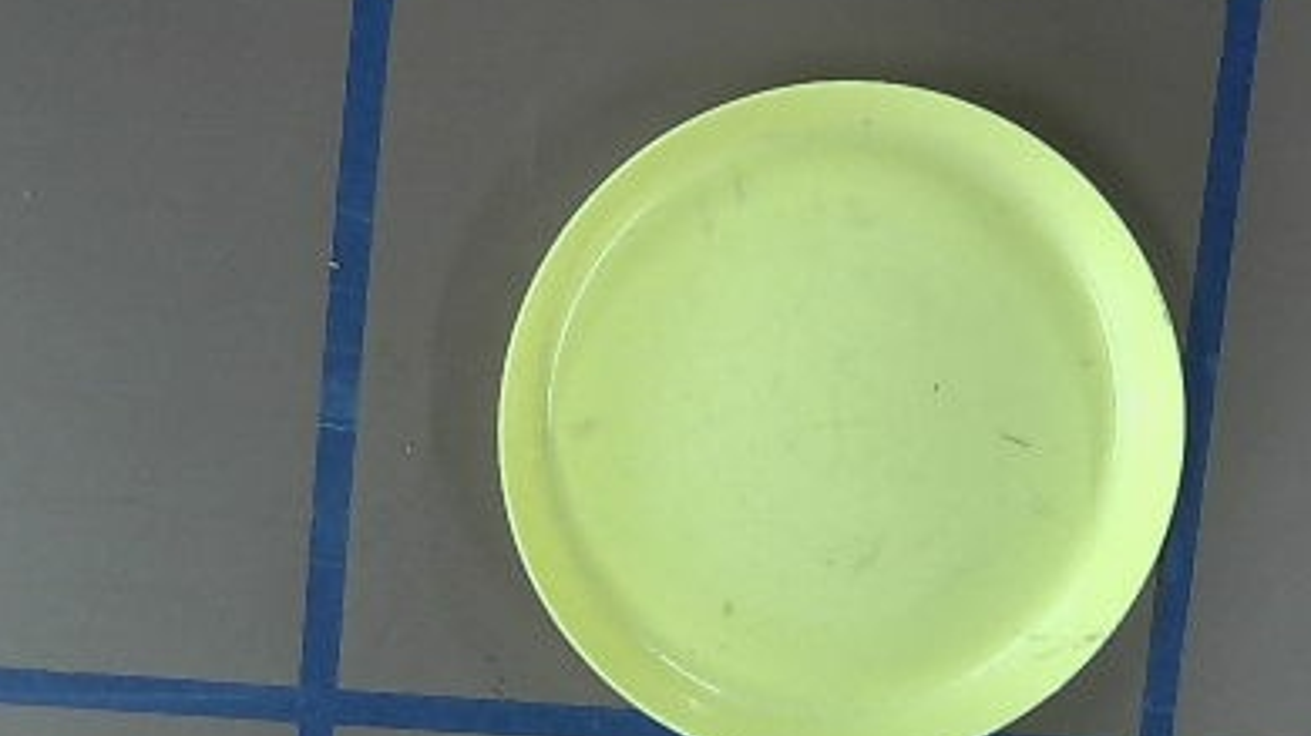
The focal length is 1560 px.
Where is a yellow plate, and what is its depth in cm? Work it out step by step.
Location: (842, 438)
Opposite edges: (499, 425), (1181, 425)
Size in the image = 1181 - 499 = 682 px
Actual size ≈ 18.6 cm
Depth = focal length * actual size / size in the image = 1560 * 18.6 / 682 = 42.5 cm
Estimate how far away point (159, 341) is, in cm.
41.0
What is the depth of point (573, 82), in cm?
41.4
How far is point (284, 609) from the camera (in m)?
0.421
